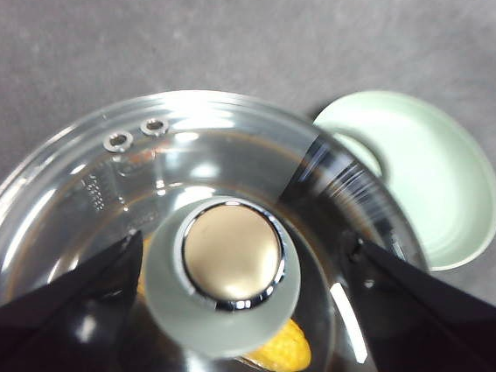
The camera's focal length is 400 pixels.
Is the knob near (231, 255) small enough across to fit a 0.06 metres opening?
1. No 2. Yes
2. Yes
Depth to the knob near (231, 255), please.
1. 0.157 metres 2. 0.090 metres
1. 0.157 metres
